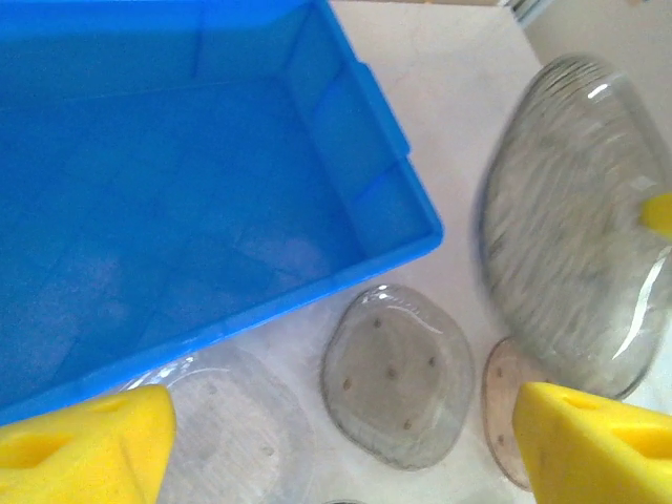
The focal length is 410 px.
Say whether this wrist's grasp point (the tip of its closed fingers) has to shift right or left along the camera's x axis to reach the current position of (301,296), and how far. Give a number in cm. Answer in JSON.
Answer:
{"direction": "left", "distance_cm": 2.3}

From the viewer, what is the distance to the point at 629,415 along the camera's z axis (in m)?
0.07

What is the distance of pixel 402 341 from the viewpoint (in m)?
0.38

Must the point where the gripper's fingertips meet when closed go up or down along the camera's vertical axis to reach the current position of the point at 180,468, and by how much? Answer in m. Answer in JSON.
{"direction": "down", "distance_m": 0.114}

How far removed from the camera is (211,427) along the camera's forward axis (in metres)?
0.30

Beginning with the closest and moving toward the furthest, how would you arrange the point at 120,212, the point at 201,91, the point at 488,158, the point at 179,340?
the point at 179,340, the point at 120,212, the point at 201,91, the point at 488,158

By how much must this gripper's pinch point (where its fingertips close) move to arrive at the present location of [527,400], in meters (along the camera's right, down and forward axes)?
(0.039, -0.003, -0.005)

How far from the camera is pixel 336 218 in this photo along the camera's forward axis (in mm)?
388

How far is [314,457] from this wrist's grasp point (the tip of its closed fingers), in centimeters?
25.8

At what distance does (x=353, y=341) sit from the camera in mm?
362

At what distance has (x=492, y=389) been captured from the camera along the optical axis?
0.40 metres

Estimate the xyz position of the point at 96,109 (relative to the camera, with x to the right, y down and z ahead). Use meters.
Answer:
(-0.193, -0.114, 0.329)

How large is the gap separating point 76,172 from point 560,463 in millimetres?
348

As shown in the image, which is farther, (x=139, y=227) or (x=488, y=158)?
(x=488, y=158)

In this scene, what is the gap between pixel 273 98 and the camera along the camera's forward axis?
40.3 cm

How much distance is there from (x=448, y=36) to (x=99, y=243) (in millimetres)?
509

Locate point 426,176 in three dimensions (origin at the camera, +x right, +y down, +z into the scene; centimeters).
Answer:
(10.1, -8.3, 46.1)

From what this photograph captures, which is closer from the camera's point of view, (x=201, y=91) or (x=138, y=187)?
(x=138, y=187)

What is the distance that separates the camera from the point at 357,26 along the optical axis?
0.49 m

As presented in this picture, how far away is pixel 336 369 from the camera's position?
1.141 feet

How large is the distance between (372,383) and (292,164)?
0.693 ft

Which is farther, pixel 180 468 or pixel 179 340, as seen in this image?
pixel 180 468

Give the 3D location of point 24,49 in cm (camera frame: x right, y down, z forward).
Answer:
(-20.6, -13.3, 27.1)

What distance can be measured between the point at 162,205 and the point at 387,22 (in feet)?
1.23

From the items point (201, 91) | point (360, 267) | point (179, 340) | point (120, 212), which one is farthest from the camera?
point (201, 91)

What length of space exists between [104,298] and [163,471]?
0.24 meters

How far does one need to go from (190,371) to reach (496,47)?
594 mm
